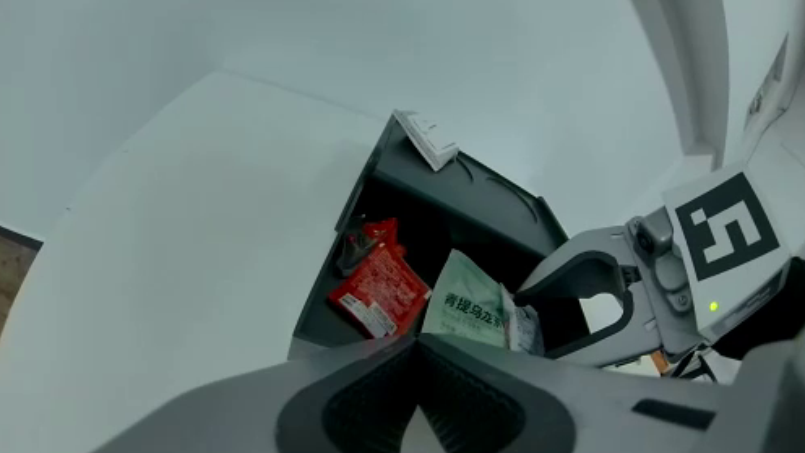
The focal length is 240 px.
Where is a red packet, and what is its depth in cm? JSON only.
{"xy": [387, 296], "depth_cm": 17.8}
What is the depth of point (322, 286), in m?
0.161
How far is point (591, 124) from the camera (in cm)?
60.7
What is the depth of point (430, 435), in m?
0.133
